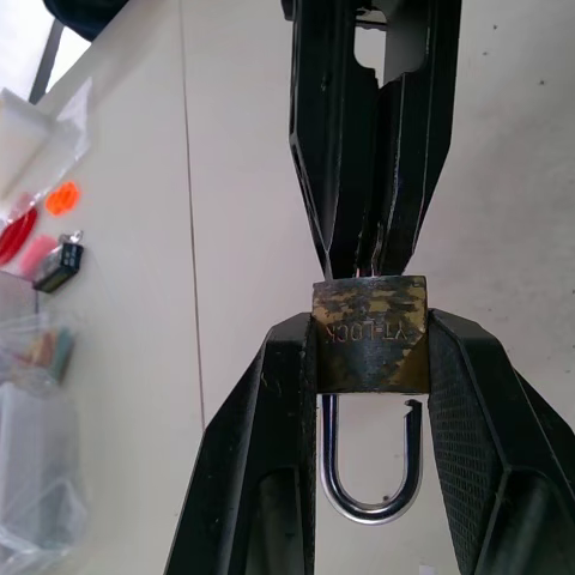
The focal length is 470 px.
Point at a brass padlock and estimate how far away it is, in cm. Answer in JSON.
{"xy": [369, 318], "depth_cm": 9.2}
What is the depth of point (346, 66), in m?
0.093
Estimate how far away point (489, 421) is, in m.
0.062
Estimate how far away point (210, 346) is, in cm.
24.5
